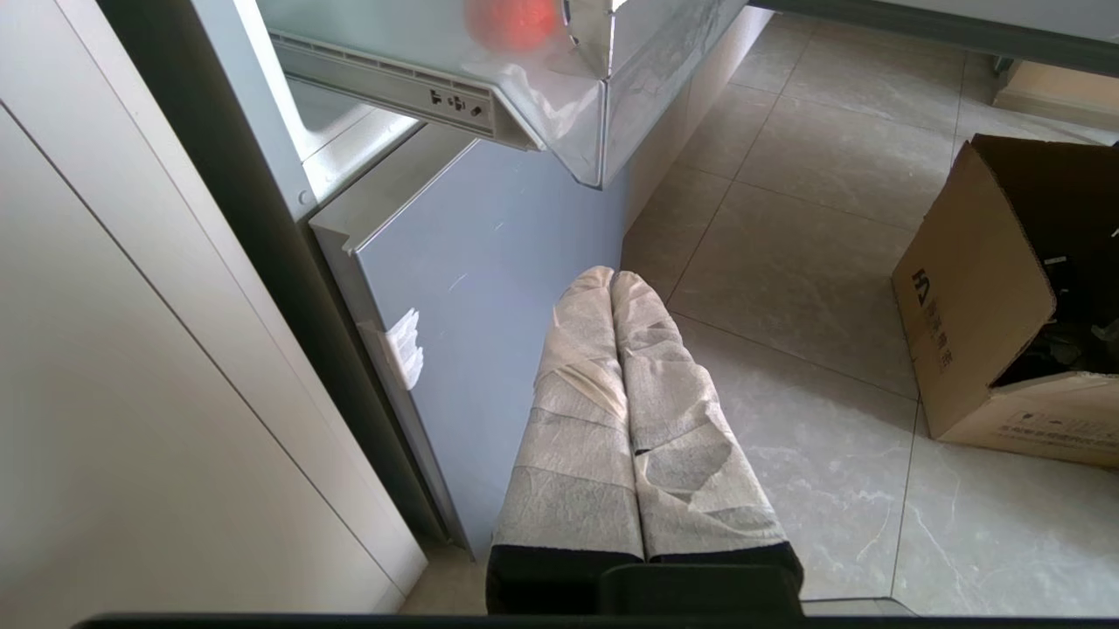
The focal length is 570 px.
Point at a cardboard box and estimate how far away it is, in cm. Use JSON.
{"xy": [969, 306], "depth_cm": 113.4}
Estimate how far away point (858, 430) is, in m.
1.23
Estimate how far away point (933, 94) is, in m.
2.12
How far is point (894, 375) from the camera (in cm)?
131.5
